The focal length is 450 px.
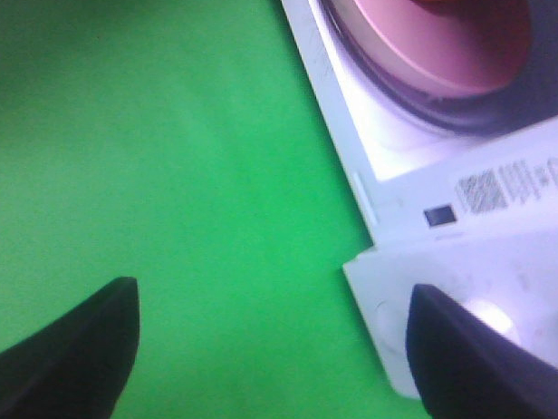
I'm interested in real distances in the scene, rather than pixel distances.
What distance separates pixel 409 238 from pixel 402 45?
12.3 cm

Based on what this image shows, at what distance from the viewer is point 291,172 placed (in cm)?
31.4

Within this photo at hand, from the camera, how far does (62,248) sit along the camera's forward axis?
0.240 metres

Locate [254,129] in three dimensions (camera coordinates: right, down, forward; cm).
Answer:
(-1.6, -5.5, 30.9)

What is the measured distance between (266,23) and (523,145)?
201mm

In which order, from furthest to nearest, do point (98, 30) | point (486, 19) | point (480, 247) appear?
point (486, 19), point (98, 30), point (480, 247)

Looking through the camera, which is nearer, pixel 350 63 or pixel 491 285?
pixel 491 285

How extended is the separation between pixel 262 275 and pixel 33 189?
0.455 ft

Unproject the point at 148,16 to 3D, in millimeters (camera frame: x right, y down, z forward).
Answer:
(-83, -123, 287)

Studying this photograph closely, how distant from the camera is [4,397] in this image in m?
0.064

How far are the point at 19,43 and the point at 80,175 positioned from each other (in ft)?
0.260

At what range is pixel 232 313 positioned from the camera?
0.278 metres

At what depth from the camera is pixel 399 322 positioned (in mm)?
269

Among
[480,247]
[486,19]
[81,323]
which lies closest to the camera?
[81,323]

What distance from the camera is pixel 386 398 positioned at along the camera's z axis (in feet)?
1.041

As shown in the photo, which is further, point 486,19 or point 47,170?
point 486,19

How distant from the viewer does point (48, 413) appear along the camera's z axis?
74 mm

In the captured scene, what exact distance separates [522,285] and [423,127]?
0.157m

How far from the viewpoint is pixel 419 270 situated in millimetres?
244

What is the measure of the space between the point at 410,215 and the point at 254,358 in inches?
5.06

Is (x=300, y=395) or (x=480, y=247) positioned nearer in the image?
(x=480, y=247)

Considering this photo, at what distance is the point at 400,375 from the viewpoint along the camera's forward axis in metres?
0.287

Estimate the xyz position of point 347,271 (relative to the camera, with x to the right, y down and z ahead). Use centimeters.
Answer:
(4.5, 4.1, 29.9)
